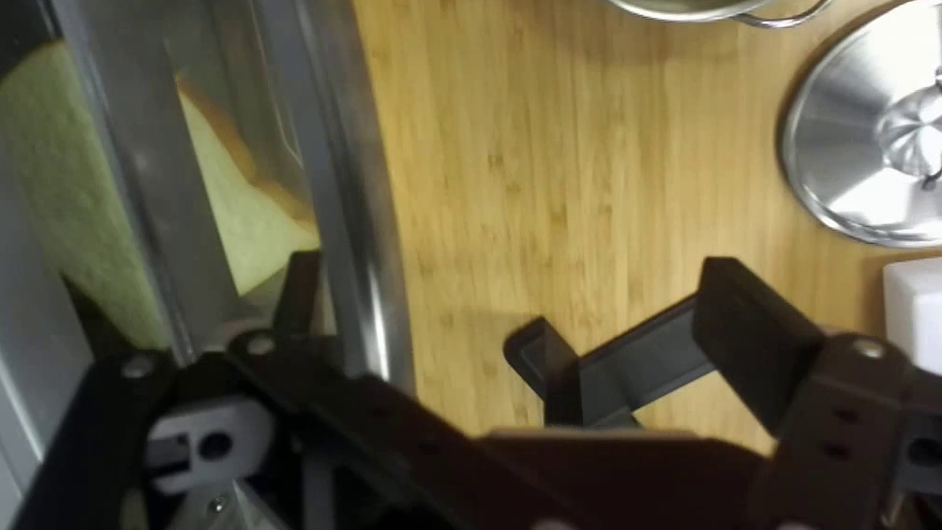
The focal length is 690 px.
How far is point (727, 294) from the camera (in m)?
0.147
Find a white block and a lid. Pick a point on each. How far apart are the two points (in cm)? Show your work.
White block: pixel (936, 306), depth: about 31.2 cm
Lid: pixel (876, 127), depth: about 31.5 cm
Gap across the image: about 8.5 cm
Depth gap = 31.5 - 31.2 = 0.3 cm
Distance = sqrt(gap across the image^2 + depth gap^2) = sqrt(8.5^2 + 0.3^2) = 8.5 cm
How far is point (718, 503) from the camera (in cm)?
8.5
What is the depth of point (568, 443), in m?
0.095
